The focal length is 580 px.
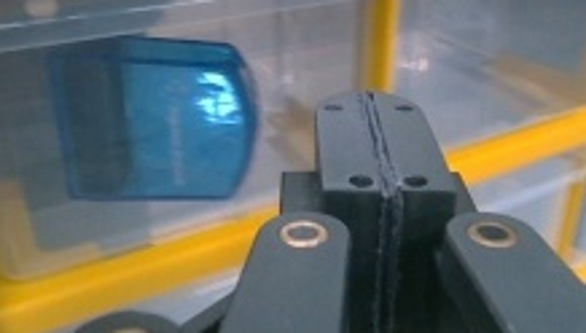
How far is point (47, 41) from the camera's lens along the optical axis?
0.12 meters

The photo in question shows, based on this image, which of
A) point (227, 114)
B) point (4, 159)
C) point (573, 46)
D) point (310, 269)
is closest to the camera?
point (310, 269)

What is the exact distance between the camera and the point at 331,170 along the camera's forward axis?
9.1cm

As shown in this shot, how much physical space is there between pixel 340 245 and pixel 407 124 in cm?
4.6

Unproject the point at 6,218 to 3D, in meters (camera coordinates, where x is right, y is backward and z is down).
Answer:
(-0.072, -0.148, 0.013)

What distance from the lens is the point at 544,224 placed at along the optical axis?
273mm

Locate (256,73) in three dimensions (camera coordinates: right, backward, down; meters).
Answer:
(-0.011, -0.169, -0.027)

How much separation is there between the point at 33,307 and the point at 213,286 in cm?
5.1

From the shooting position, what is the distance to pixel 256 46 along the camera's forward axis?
0.541ft

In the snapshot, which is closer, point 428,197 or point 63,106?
point 428,197

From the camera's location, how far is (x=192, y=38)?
157 mm

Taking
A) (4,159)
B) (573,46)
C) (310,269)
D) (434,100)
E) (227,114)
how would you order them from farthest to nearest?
(573,46) → (434,100) → (227,114) → (4,159) → (310,269)

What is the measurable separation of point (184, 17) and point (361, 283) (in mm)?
77

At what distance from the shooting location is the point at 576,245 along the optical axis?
0.981 feet

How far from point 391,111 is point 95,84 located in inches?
2.93

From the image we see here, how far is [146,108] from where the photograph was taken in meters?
0.16

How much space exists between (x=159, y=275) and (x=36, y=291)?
3.3 centimetres

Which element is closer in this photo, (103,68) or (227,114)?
(103,68)

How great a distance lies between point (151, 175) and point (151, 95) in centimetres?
2.4

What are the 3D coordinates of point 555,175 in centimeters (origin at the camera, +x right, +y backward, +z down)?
(11.2, -24.8, 0.4)

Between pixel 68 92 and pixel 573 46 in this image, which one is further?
pixel 573 46

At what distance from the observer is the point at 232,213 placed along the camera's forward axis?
0.608ft

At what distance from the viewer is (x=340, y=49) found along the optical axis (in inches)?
6.95
